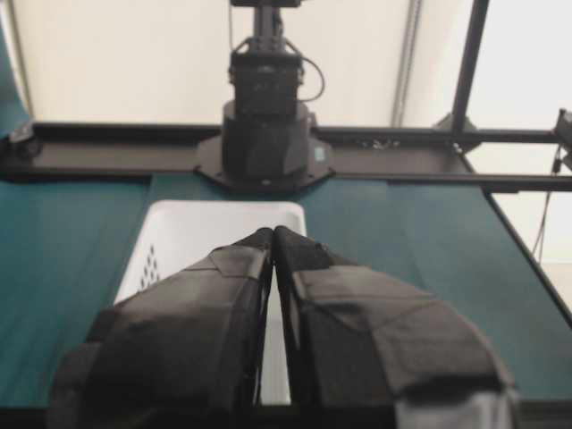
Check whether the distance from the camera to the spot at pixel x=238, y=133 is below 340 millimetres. Nope.
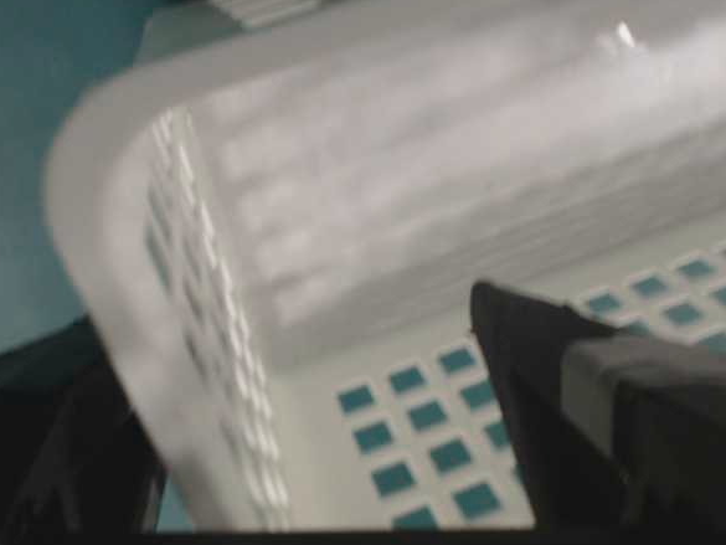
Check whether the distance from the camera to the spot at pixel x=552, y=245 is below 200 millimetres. Nope.
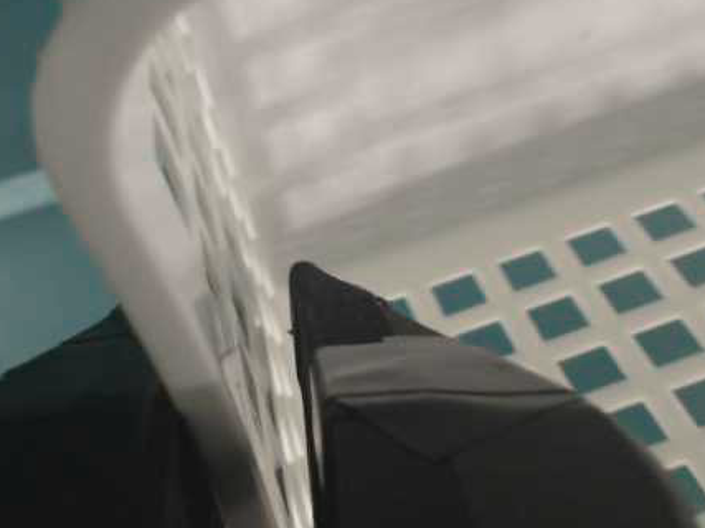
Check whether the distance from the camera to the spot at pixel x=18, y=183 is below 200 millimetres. Nope.
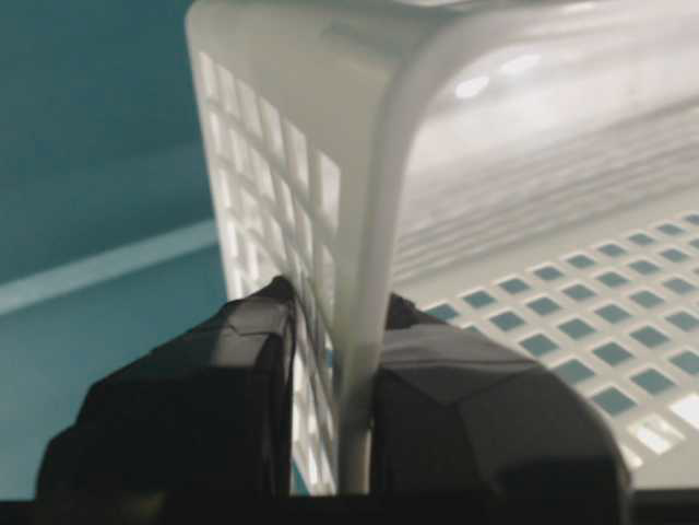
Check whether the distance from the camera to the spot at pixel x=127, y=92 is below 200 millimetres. Nope.
